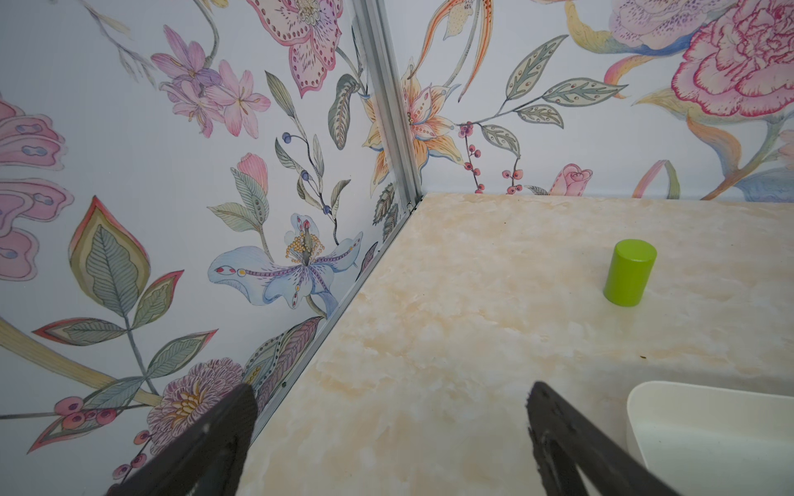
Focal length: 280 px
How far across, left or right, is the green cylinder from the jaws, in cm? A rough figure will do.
Right 21 centimetres
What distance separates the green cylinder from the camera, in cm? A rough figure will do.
About 24 centimetres
